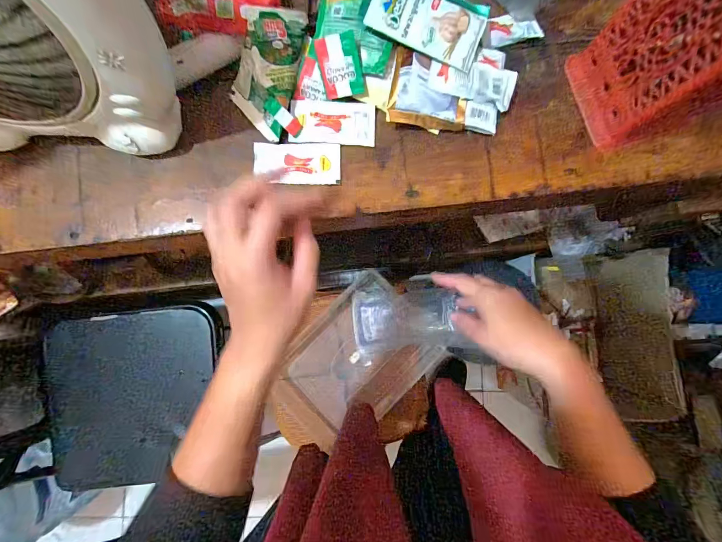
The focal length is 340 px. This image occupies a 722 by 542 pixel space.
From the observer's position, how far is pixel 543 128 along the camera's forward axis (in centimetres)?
32.0

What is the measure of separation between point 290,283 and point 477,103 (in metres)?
0.23

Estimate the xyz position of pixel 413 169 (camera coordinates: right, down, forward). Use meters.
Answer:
(0.049, -0.093, 0.316)

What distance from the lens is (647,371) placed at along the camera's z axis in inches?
38.06

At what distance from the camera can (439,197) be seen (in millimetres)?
316

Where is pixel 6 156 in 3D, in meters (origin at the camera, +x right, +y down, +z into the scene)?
(-0.328, -0.106, 0.317)

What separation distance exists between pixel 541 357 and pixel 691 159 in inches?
9.22

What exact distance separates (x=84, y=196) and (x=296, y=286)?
0.23m

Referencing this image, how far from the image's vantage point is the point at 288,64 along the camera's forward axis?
0.991 ft

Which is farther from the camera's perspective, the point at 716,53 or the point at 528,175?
the point at 528,175

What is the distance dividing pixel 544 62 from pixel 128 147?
38.3cm

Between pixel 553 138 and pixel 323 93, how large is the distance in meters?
0.22

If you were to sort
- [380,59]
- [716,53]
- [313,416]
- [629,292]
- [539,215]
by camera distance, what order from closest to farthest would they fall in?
[716,53], [380,59], [313,416], [539,215], [629,292]

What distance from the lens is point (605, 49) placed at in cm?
28.7

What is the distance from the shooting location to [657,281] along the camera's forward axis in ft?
2.97

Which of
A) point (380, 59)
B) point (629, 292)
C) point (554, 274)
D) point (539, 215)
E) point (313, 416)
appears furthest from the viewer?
point (554, 274)

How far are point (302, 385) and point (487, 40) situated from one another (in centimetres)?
58.2

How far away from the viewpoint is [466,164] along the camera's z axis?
0.32 metres

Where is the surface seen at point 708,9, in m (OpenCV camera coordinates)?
(0.213, -0.160, 0.210)

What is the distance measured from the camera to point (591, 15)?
330mm

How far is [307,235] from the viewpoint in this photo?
0.844ft

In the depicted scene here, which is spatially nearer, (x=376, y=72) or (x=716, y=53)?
(x=716, y=53)

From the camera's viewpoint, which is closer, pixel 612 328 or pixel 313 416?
pixel 313 416
